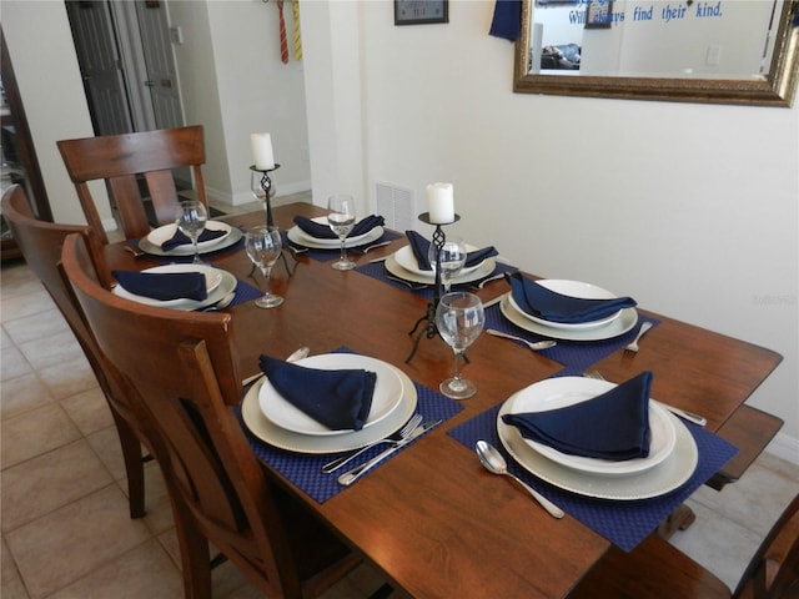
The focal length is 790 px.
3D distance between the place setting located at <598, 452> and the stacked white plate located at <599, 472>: 4 cm
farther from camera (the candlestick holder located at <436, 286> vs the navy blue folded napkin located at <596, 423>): the candlestick holder
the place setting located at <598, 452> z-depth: 115 cm
